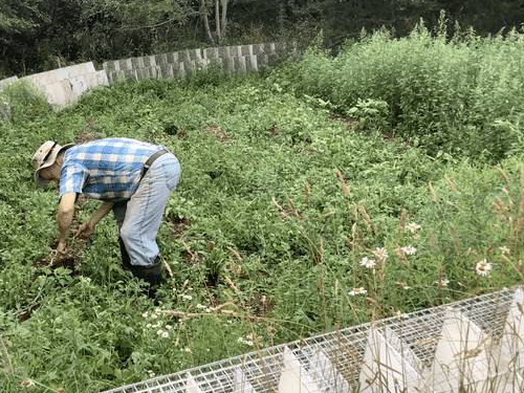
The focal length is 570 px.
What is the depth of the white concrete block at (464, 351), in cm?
214.1
